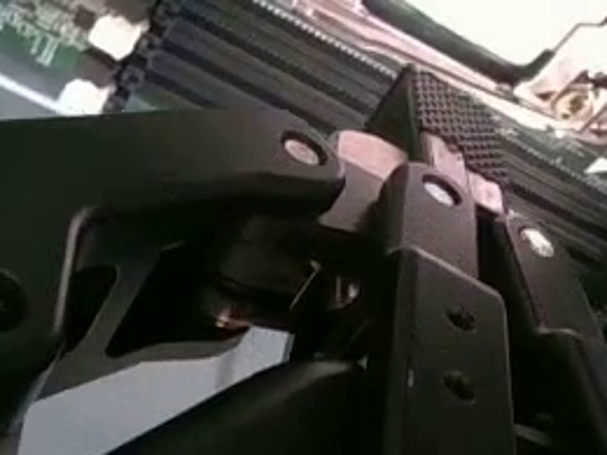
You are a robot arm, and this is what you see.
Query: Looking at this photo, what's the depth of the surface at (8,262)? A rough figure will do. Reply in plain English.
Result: I'd say 8 cm.
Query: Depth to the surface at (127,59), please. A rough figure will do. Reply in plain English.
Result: The camera is 20 cm from the surface at (127,59).
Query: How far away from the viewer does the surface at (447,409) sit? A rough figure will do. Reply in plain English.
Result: About 8 cm.
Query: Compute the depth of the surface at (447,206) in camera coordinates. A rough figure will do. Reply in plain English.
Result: About 12 cm.
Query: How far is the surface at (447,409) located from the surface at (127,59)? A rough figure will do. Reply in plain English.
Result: I get 14 cm.
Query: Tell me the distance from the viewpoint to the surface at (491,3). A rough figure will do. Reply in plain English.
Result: The depth is 18 cm.
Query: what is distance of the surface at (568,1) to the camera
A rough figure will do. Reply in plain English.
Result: About 18 cm from the camera.
